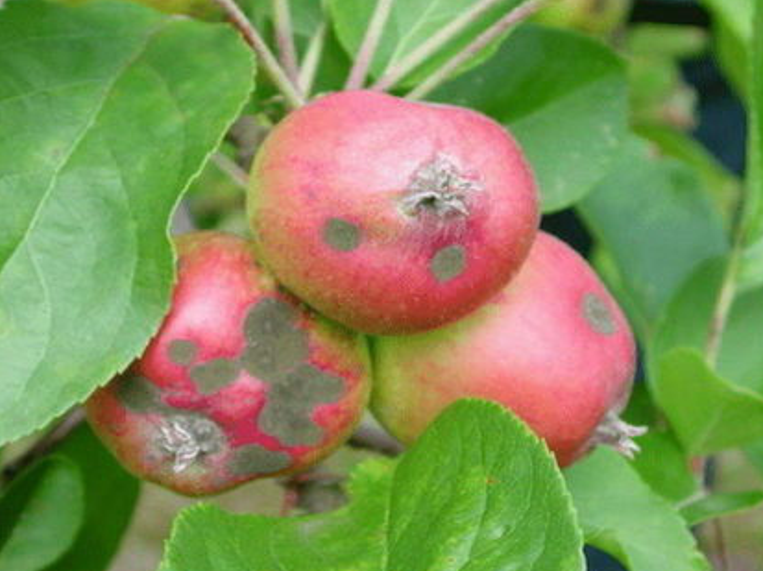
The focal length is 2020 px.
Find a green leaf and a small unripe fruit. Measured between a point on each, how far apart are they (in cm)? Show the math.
Green leaf: at (36, 217), depth: about 28.5 cm
Small unripe fruit: at (392, 209), depth: about 26.8 cm
Offset in the image plane: about 5.0 cm
Depth offset = 28.5 - 26.8 = 1.7 cm
Total distance = sqrt(offset in the image plane^2 + depth offset^2) = sqrt(5.0^2 + 1.7^2) = 5.3 cm
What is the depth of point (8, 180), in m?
0.29
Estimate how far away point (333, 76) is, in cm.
33.0
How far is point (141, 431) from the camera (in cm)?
28.3
